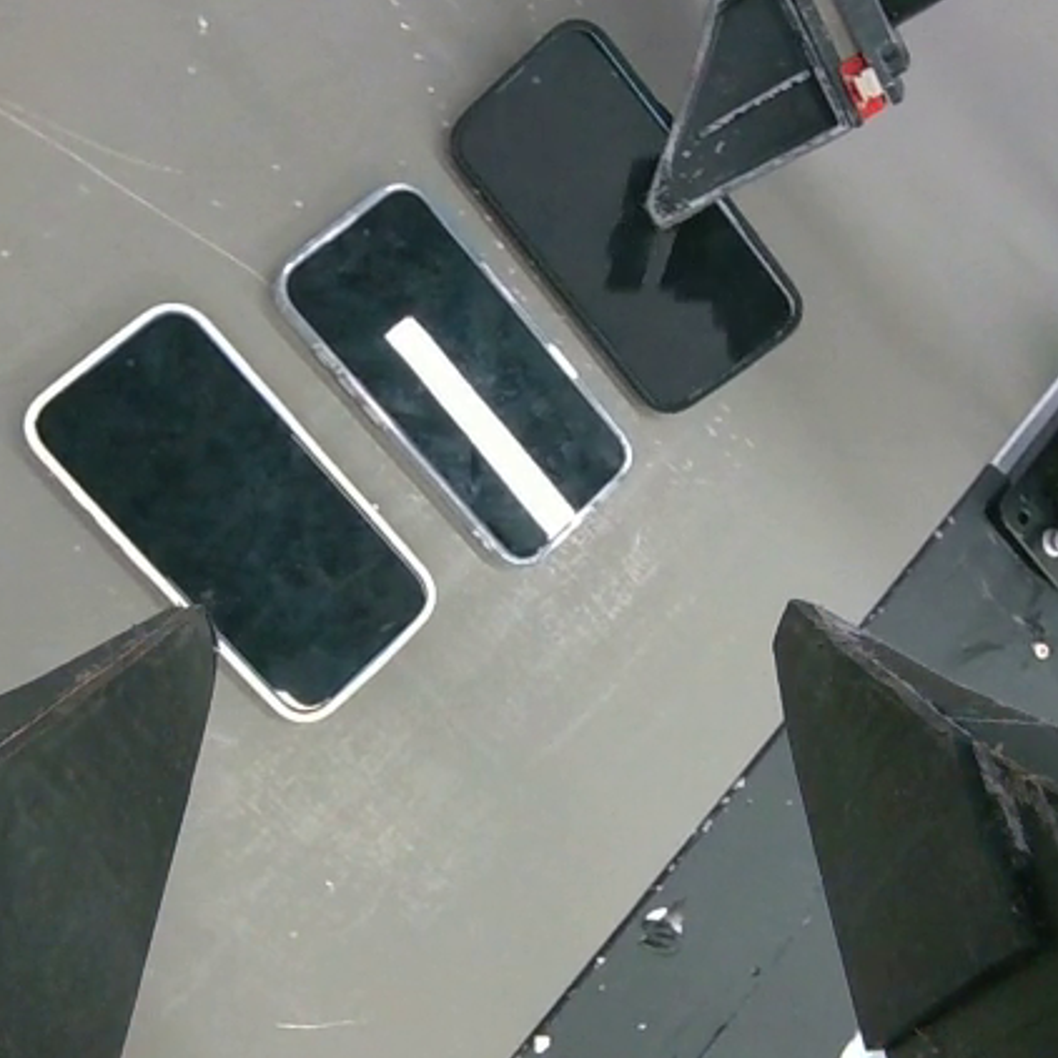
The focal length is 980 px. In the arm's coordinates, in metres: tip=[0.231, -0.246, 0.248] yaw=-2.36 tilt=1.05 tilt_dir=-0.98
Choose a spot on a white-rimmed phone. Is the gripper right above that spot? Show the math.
White-rimmed phone: pixel (402, 314)
Going straight down, the gripper lands at: (311, 641)
Gap right in the picture ≈ 0.031 m
Gap up in the picture ≈ 0.125 m
Picture right, in the arm's axes = (cos(yaw), sin(yaw)) = (cos(-2.36), sin(-2.36)) = (-0.710, -0.704)
Picture up, in the arm's axes = (-sin(yaw), cos(yaw)) = (0.704, -0.710)
Move = gap right × picture right + gap up × picture up = 0.031 × (-0.710, -0.704) + 0.125 × (0.704, -0.710) = (0.066, -0.111) m
New position = tip + move = (0.231, -0.246) + (0.066, -0.111) = (0.297, -0.357) m
Distance to move = √(0.066² + (-0.111)²) = 0.129 m
Lined up (within 0.02 m)? 0.129 ≥ 0.02, so no
